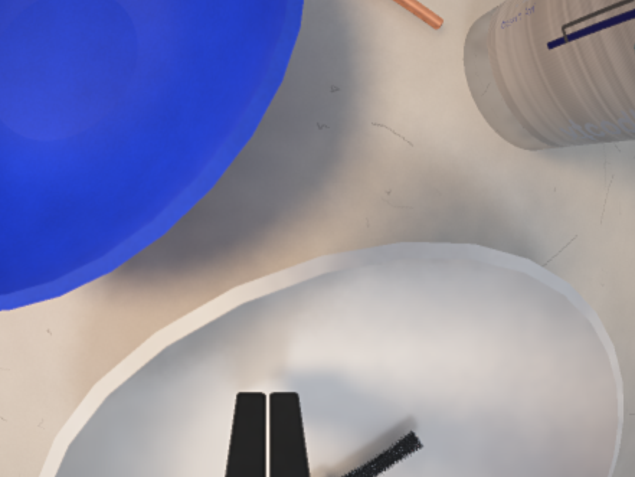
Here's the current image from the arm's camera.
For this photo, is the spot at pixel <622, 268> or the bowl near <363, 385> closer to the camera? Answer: The bowl near <363, 385>.
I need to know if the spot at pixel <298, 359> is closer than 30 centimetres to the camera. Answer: Yes.
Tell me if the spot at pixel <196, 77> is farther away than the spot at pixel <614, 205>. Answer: No.
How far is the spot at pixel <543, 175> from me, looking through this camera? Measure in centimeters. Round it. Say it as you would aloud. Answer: Fourteen centimetres.
